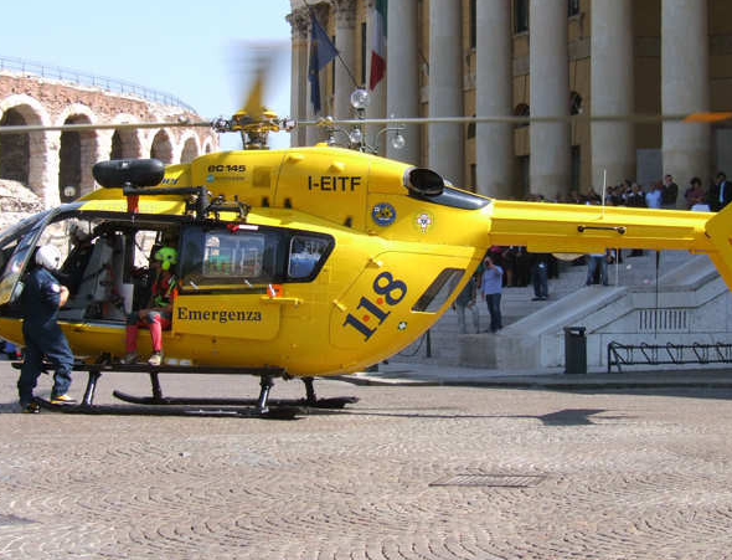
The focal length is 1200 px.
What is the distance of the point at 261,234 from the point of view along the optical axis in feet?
45.4

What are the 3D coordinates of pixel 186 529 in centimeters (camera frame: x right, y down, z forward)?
(-104, 145, 707)

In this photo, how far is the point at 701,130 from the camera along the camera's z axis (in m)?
27.6

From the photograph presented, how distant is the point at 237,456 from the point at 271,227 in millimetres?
4312

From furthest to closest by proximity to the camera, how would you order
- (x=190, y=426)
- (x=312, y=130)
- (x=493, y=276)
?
(x=312, y=130) → (x=493, y=276) → (x=190, y=426)

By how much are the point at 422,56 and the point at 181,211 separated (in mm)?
27871

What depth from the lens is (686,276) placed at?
23.8 metres

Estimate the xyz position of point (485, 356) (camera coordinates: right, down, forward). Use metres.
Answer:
(2.32, 1.49, 23.38)

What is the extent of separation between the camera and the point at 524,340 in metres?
22.7

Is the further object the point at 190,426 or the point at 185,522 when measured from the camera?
the point at 190,426

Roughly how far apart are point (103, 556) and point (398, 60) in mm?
34483

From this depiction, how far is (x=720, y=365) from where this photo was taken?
22.2 meters

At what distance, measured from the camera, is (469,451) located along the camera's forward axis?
1067cm

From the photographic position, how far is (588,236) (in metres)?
14.4

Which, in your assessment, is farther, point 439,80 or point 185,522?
point 439,80

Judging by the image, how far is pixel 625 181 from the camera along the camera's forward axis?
29.0 meters

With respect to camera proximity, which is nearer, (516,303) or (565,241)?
(565,241)

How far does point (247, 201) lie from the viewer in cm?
1430

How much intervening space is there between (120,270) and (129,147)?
53.2 meters

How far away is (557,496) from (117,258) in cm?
786

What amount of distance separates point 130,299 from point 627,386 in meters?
8.16

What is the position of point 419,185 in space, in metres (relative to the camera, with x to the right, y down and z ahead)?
(0.64, -1.11, 14.13)

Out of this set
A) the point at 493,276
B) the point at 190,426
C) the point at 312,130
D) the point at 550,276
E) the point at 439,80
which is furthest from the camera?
the point at 312,130
